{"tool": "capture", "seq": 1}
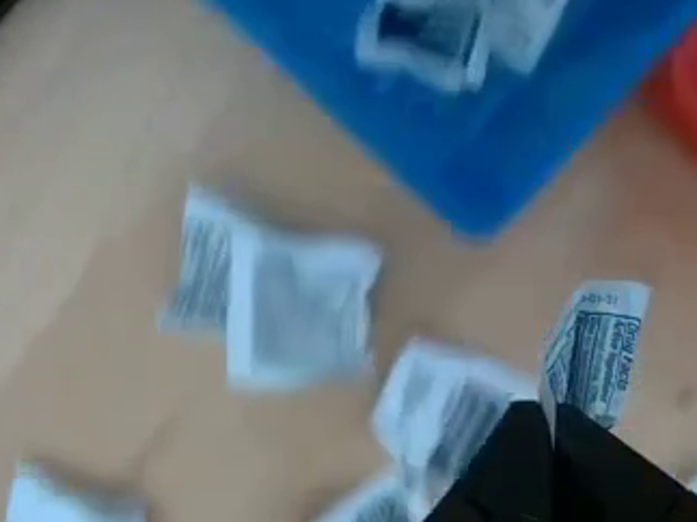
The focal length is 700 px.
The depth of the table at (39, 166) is 23.3 cm.
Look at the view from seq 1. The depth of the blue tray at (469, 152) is 22.0 cm.
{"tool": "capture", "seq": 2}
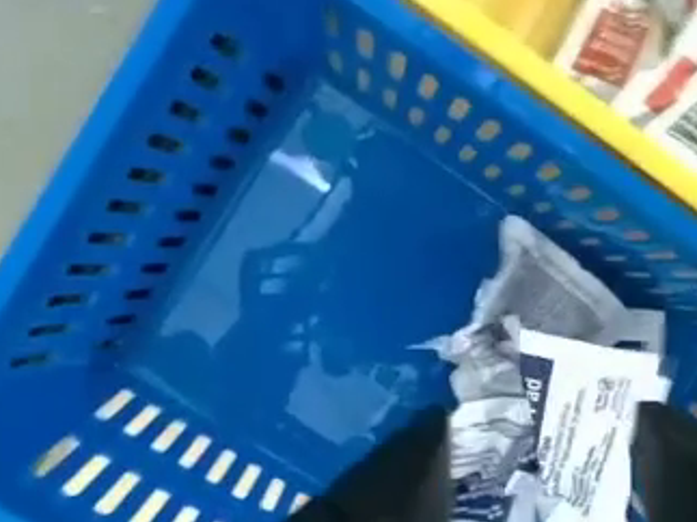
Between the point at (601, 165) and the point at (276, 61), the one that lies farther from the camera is the point at (276, 61).
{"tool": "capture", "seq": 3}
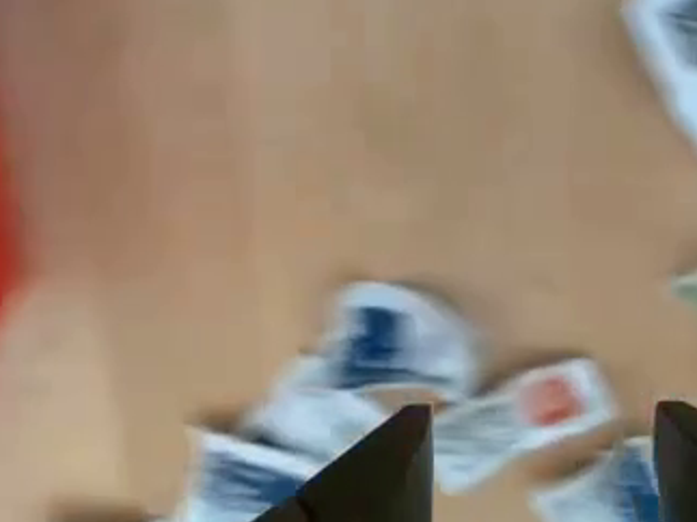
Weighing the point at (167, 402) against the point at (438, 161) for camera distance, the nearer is the point at (438, 161).
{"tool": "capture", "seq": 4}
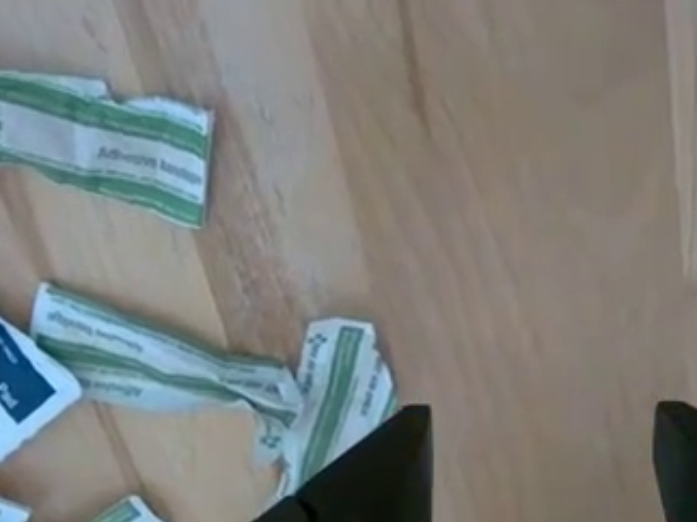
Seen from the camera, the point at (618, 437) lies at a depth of 21.8 cm.
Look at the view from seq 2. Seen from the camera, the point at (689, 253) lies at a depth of 11.6 cm.
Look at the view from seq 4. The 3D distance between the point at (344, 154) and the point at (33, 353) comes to 10.9 cm.
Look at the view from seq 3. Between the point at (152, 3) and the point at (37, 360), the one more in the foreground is the point at (152, 3).
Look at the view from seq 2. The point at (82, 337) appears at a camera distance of 15.6 cm.
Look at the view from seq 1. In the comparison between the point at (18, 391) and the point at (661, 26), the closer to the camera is the point at (661, 26).
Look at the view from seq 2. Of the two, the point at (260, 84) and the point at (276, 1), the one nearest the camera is the point at (276, 1).
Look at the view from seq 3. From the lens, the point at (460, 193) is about 19.7 cm away.
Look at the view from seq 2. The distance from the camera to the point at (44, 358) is 14.7 cm.
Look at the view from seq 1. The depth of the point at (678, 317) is 23.3 cm.
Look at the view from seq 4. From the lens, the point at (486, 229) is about 19.9 cm away.
